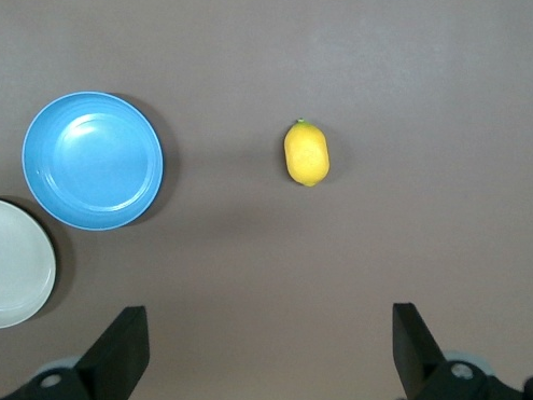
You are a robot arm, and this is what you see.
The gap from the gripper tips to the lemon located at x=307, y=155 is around 15 in.
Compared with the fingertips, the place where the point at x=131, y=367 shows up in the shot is lower.
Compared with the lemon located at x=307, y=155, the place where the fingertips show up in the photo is lower.
